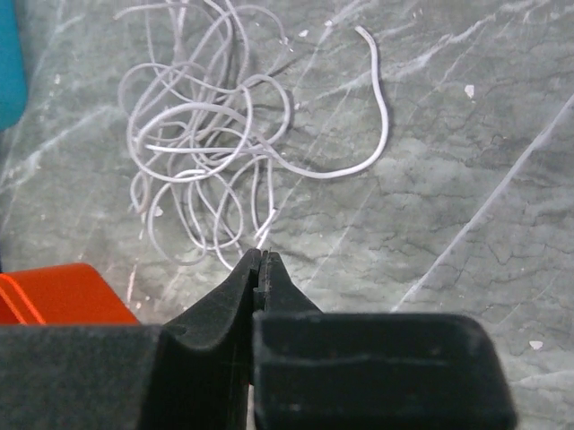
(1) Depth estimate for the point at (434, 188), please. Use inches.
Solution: 6.8 inches
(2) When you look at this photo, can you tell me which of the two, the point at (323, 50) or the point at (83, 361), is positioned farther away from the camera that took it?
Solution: The point at (323, 50)
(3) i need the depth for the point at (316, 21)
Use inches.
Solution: 7.6 inches
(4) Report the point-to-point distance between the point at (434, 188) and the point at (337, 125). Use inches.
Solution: 2.1 inches
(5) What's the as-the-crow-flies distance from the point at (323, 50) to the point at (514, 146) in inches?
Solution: 3.8 inches
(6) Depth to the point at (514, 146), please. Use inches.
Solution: 6.3 inches
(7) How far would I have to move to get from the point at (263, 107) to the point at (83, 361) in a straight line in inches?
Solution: 7.3 inches
